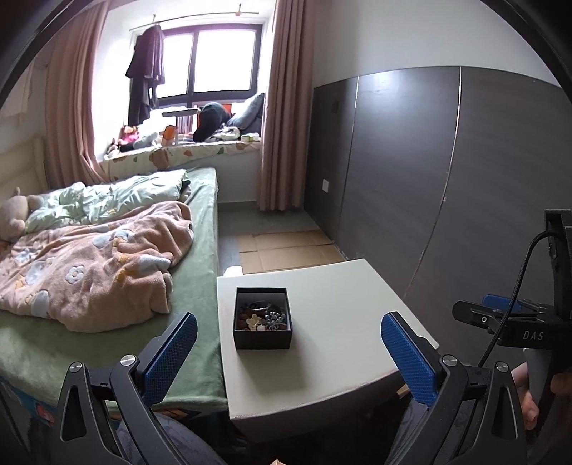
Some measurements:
Tell me the distance from the viewpoint to the black box. [centimeters] Tell me briefly.
Roughly 35.4 cm from the viewpoint.
From this photo, how wide is the black box, in centimeters? Tell me briefly.
About 10.9 cm across.
Please report the distance between the lens and the blanket at pixel 102,278. [centimeters] Tell me briefly.
Looks like 36.4 cm.
